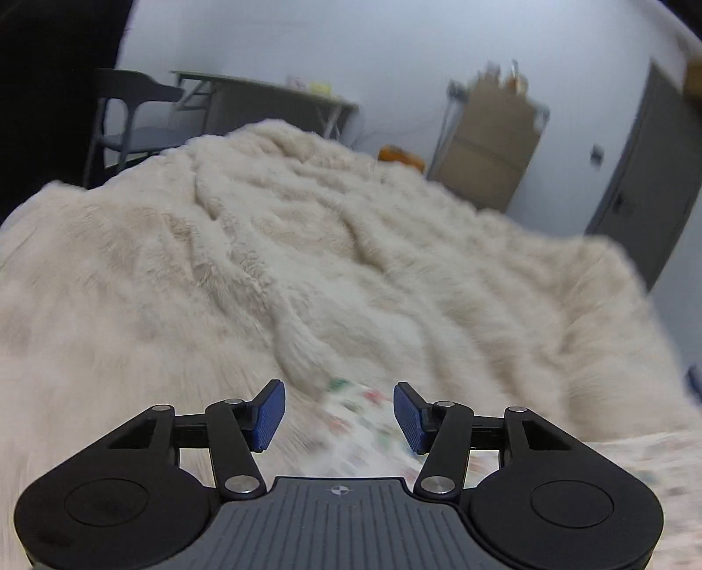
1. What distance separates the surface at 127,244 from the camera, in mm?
284 millimeters
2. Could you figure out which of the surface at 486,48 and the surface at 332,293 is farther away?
the surface at 486,48
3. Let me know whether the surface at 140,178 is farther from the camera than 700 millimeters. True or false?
false
